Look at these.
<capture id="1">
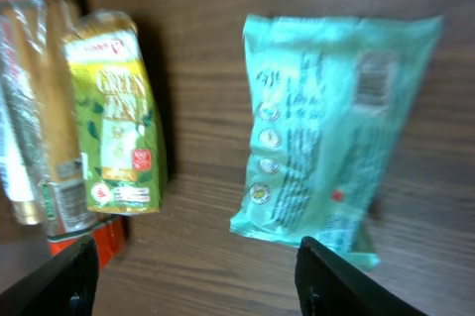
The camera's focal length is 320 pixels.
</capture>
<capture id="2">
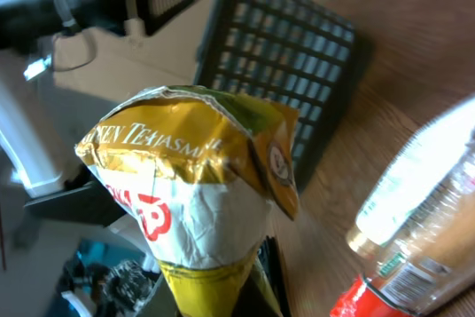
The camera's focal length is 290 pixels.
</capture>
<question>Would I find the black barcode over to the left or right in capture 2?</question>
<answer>right</answer>
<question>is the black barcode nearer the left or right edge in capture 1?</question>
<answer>right</answer>
